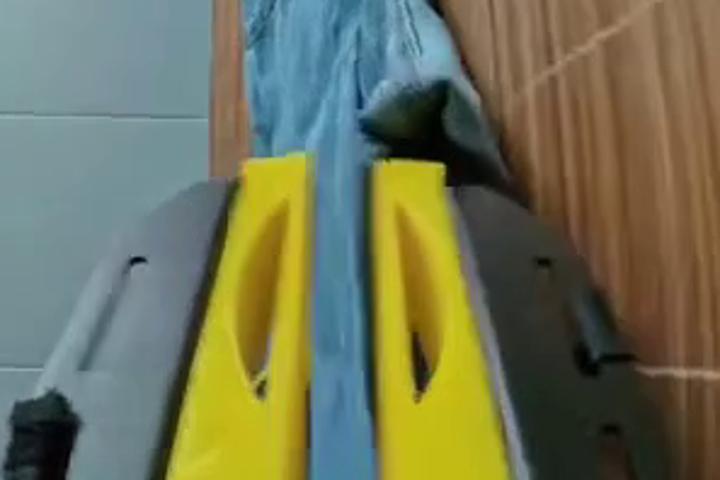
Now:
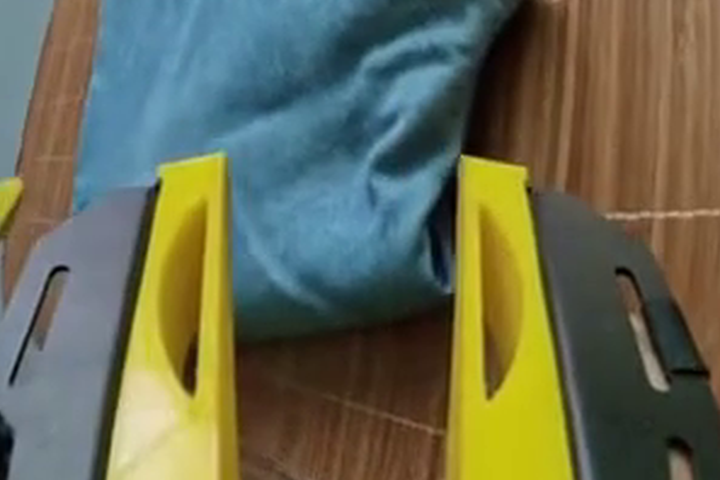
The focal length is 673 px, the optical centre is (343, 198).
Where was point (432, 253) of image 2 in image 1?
out of view
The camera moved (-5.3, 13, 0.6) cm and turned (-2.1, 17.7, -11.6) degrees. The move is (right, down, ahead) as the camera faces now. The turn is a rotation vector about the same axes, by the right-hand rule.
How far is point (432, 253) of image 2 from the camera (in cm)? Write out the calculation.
Same point in image 1: out of view, so can't triangulate
Estimated depth ≈ 21.9 cm
